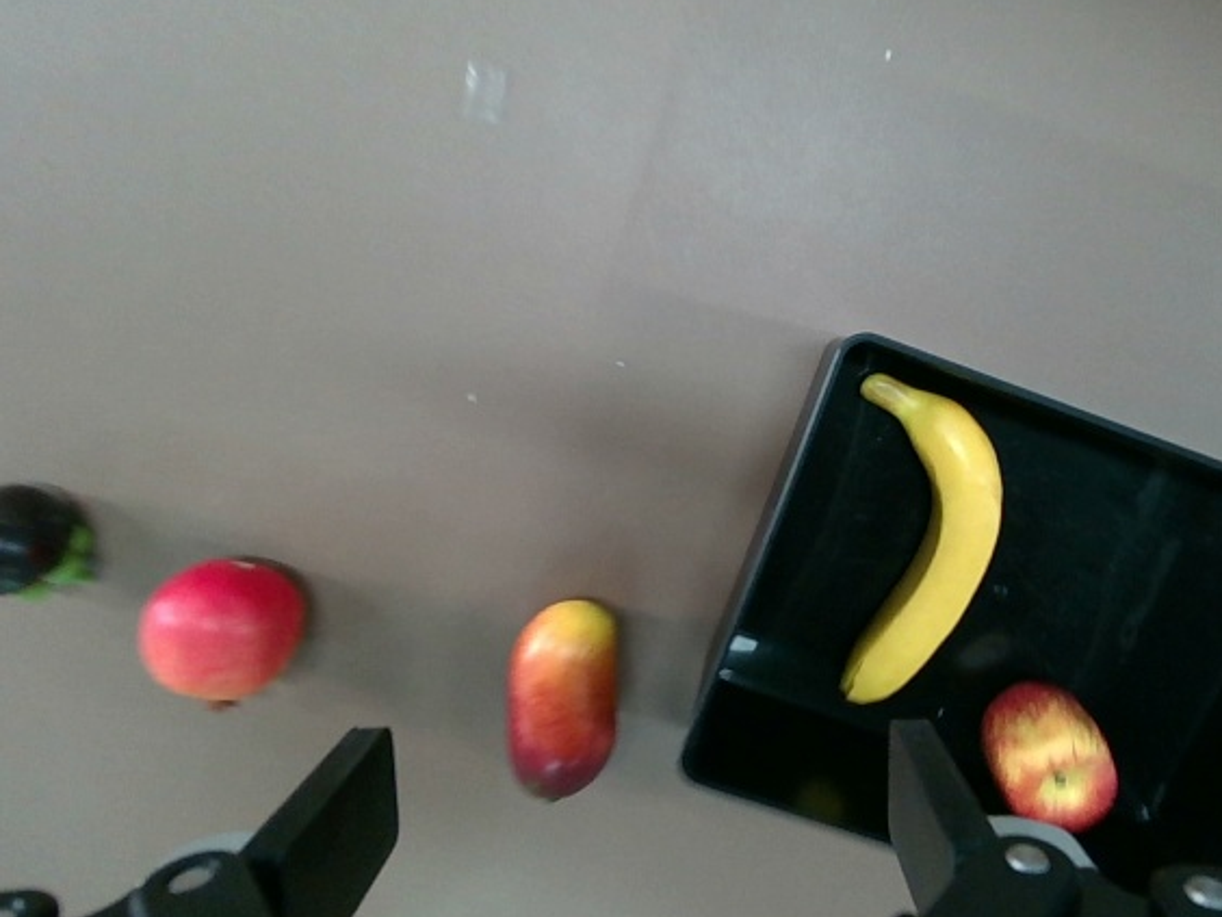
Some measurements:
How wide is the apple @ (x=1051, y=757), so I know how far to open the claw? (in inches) Somewhere near 2.5 inches.
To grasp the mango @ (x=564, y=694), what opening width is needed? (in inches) Approximately 2.5 inches.
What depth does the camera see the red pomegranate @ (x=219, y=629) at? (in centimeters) About 45.1 centimeters from the camera.
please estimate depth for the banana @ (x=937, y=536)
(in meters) 0.461 meters, roughly.
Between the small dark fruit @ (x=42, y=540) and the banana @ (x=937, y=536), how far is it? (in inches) Close to 19.8 inches.
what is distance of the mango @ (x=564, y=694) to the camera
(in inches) The mango @ (x=564, y=694) sits about 18.4 inches away.
